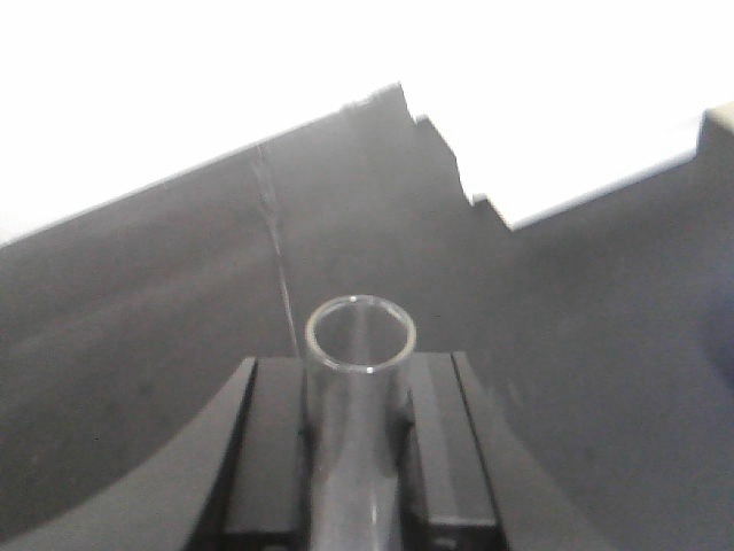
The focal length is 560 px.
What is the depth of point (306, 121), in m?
0.591
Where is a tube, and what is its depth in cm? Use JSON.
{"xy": [360, 338], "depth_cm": 10.2}
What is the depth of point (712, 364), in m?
0.282
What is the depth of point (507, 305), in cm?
34.7
